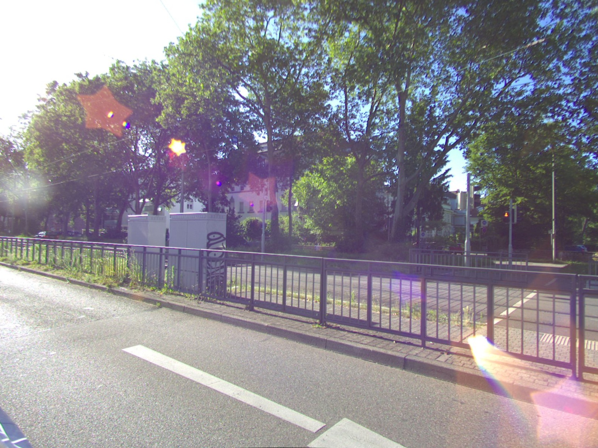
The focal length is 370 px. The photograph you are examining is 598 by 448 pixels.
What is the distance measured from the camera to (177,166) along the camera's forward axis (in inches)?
1691

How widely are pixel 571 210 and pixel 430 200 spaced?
1503 cm

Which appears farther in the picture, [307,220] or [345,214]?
[307,220]

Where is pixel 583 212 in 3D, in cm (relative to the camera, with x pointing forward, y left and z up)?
(4352, -3214, 130)

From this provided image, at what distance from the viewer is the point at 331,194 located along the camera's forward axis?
149 ft

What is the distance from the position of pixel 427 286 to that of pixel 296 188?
128 feet

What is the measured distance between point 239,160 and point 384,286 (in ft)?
77.9

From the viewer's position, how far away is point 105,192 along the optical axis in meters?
48.7

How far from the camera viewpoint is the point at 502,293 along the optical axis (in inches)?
382

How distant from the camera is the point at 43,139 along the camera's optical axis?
3645cm

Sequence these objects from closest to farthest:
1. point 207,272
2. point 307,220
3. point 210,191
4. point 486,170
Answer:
1. point 207,272
2. point 210,191
3. point 486,170
4. point 307,220

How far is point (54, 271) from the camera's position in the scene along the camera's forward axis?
36.8ft

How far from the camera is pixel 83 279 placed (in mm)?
9583

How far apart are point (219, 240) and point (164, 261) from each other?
1.29m

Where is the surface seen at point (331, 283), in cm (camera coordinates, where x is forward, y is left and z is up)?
(1066, -92, -164)

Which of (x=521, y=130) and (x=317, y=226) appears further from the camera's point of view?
(x=317, y=226)

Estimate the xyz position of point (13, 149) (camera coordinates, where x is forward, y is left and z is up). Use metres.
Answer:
(60.15, 47.50, 12.07)

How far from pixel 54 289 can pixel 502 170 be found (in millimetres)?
41493

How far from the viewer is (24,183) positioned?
6538cm

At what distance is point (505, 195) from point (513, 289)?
31.2 m

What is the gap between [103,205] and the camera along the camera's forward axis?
174ft

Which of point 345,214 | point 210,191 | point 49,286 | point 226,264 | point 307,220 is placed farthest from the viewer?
point 307,220

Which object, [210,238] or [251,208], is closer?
[210,238]
